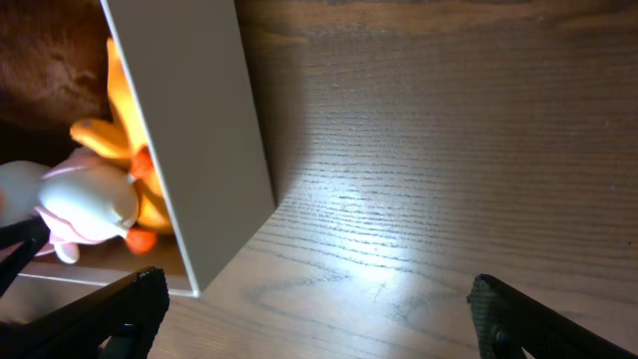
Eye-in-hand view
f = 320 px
Only counting the approach direction, the yellow toy at pixel column 116, row 140 is forward of the fingertip plane by 11.5 cm.
The gripper is lined up with the yellow toy at pixel column 116, row 140 once it moves 12.3 cm to the left and 1.1 cm up.
